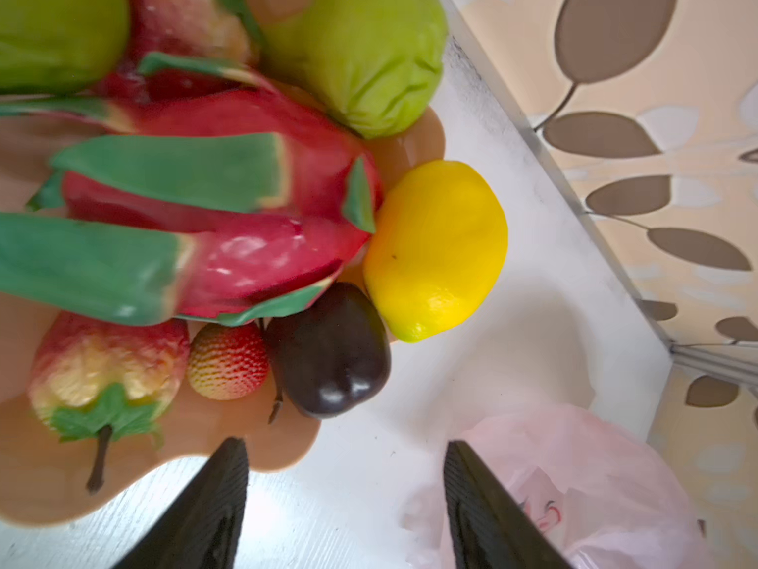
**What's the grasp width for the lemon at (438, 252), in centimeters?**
7cm

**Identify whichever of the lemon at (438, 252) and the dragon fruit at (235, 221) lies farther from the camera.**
The lemon

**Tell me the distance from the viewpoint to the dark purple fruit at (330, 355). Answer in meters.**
0.14m

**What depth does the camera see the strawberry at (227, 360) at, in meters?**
0.15m

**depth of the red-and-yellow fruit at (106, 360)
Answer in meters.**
0.11m

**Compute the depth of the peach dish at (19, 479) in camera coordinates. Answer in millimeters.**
117mm

